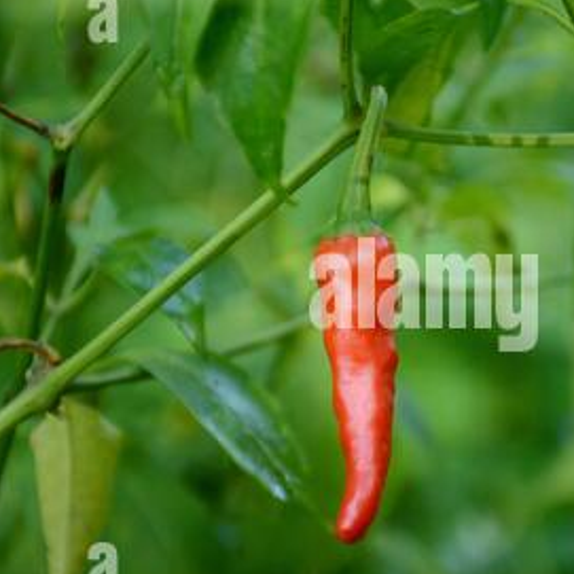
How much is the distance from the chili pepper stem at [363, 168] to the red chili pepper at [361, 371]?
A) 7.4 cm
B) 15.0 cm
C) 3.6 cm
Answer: C)
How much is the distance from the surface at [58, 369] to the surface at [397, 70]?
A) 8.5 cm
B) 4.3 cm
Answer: A)
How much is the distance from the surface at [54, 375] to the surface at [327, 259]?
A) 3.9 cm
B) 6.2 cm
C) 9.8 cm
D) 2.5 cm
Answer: B)
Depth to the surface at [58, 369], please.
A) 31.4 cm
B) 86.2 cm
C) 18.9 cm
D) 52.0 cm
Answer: D)
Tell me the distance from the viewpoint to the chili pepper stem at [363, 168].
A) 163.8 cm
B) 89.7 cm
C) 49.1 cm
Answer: C)
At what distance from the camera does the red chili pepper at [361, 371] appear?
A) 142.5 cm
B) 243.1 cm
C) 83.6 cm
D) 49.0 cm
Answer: D)
